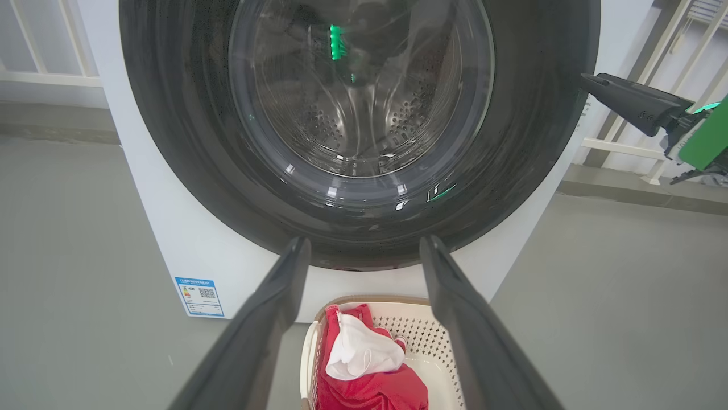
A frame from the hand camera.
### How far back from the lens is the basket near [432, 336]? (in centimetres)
55.2 centimetres, roughly.

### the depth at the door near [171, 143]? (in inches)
12.4 inches, roughly.

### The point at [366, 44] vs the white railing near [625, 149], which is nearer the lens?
The point at [366, 44], by the look of it.

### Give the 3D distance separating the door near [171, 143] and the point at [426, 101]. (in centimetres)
Roughly 32.0 centimetres.

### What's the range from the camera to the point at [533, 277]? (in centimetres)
Somewhere near 83.7 centimetres.

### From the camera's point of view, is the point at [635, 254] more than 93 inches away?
no

